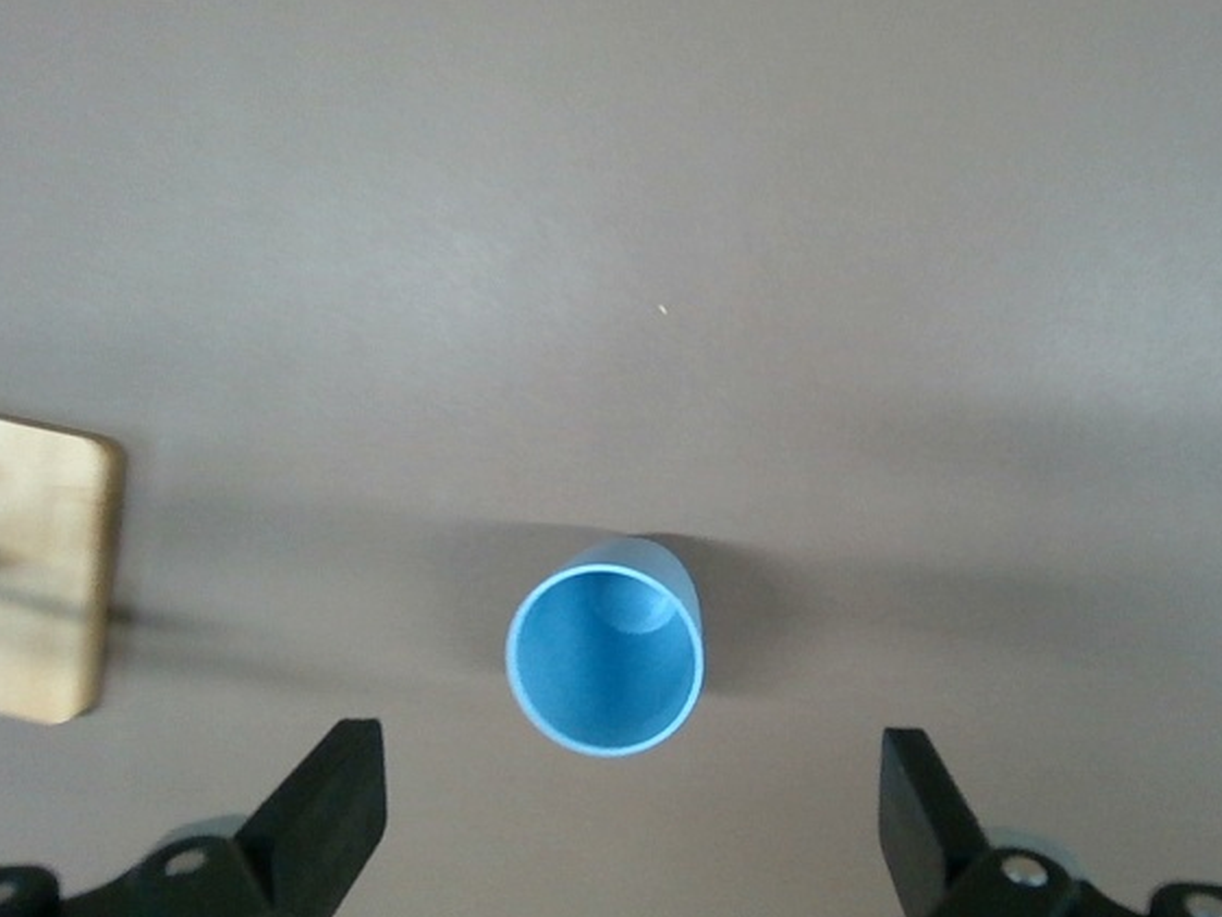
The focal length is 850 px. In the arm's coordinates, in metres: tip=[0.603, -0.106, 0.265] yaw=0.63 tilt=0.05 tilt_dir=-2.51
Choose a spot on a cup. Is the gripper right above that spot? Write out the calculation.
Cup: at (604, 645)
Spot straight below the gripper: (693, 528)
Error right in the image ≈ -0.046 m
Error up in the image ≈ -0.057 m
Image right, in the arm's axes = (cos(yaw), sin(yaw)) = (cos(0.63), sin(0.63)) = (0.808, 0.589)
Image up, in the arm's axes = (-sin(yaw), cos(yaw)) = (-0.589, 0.808)
Move = error right × image right + error up × image up = -0.046 × (0.808, 0.589) + (-0.057) × (-0.589, 0.808) = (-0.004, -0.073) m
Target = tip + move = (0.603, -0.106) + (-0.004, -0.073) = (0.599, -0.179) m
Distance to move = √((-0.004)² + (-0.073)²) = 0.073 m
Lined up (within 0.02 m)? 0.073 ≥ 0.02, so no
